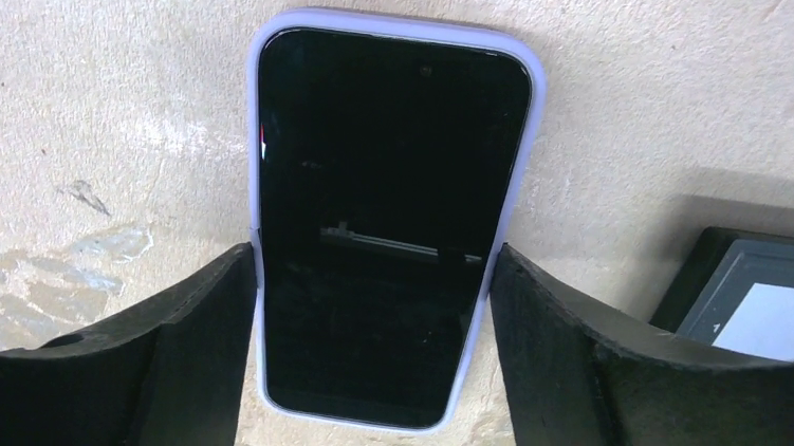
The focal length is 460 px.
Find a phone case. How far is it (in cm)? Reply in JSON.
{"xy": [377, 25], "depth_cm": 11.2}
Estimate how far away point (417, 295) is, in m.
0.150
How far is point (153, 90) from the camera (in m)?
0.129
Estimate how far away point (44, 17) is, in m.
0.120
